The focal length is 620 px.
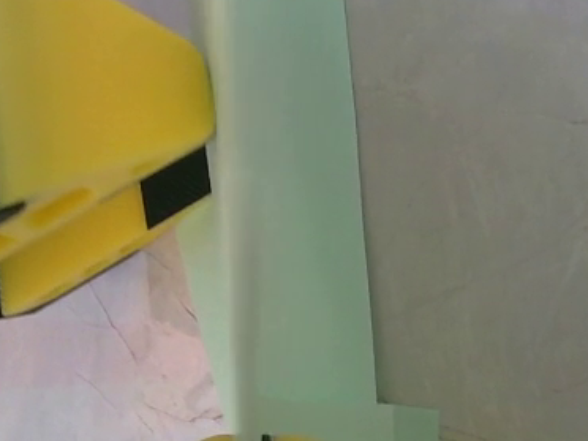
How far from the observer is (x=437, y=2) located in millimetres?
118

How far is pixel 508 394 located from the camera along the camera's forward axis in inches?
3.93

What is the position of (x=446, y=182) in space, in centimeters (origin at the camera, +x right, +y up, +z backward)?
(2.7, 0.7, -11.2)

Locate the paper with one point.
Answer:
(286, 166)

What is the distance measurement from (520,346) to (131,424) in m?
0.107

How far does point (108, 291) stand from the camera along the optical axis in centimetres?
17.8

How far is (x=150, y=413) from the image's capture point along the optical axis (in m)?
0.157

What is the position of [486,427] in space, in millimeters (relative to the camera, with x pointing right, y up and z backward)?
(31, -33, -101)

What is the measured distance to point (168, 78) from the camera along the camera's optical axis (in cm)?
9.1

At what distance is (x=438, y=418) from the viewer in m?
0.107

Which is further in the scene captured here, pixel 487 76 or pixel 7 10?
pixel 487 76

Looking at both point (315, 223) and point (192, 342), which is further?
point (192, 342)

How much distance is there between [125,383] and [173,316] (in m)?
0.027

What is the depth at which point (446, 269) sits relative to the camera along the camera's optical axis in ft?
0.360

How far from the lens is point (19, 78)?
0.236 ft

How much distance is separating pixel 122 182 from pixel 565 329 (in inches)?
2.77

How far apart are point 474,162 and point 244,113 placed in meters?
0.060

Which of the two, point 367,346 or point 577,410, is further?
point 367,346
